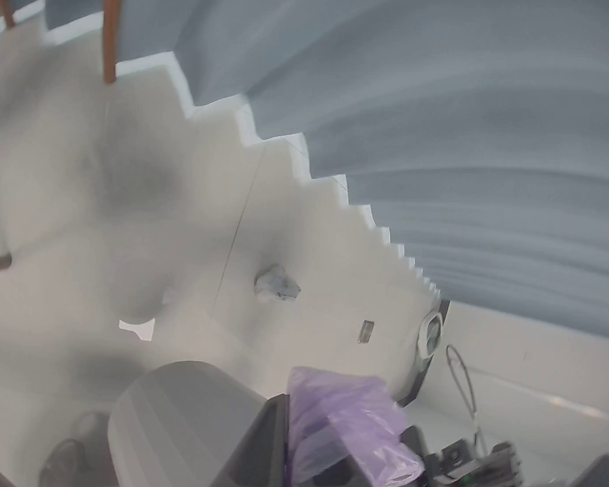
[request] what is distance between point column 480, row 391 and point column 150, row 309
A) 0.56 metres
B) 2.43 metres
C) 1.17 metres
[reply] B
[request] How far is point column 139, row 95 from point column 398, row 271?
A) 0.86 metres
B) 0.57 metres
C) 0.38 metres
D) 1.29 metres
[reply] D
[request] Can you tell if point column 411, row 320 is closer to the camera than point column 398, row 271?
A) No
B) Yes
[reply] A
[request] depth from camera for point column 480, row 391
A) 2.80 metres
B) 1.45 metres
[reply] B
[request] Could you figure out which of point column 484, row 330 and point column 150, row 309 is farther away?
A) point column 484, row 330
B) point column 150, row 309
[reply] A
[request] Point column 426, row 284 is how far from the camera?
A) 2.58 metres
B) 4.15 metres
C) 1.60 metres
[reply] C
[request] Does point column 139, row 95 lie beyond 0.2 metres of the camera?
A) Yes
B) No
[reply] A
